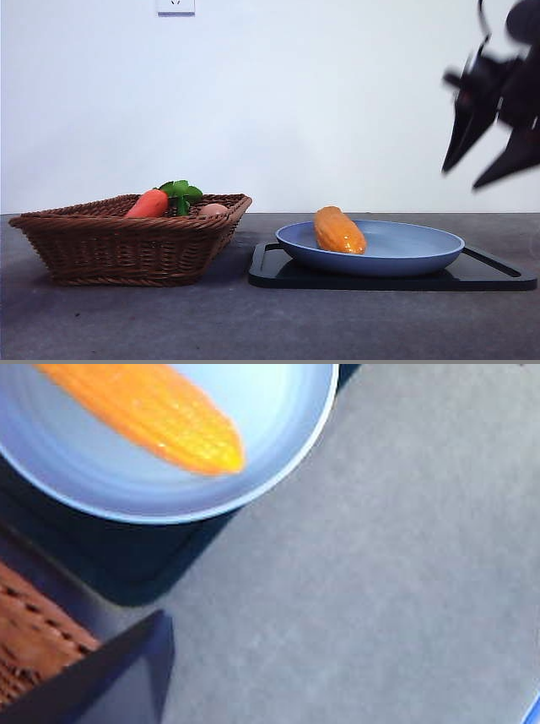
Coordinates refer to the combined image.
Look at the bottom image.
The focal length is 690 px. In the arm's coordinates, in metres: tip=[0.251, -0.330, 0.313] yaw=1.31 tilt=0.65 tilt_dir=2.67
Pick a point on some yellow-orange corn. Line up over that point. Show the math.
Yellow-orange corn: at (128, 384)
Going straight down, the gripper lands at: (286, 648)
Gap right in the picture ≈ -0.089 m
Gap up in the picture ≈ 0.135 m
Picture right, in the arm's axes = (cos(yaw), sin(yaw)) = (cos(1.31), sin(1.31)) = (0.258, 0.966)
Picture up, in the arm's axes = (-sin(yaw), cos(yaw)) = (-0.966, 0.258)
Move = gap right × picture right + gap up × picture up = -0.089 × (0.258, 0.966) + 0.135 × (-0.966, 0.258) = (-0.153, -0.051) m
New position = tip + move = (0.251, -0.330) + (-0.153, -0.051) = (0.098, -0.381) m
Distance to move = √((-0.153)² + (-0.051)²) = 0.161 m
Already lined up (within 0.02 m)? 0.161 ≥ 0.02, so no
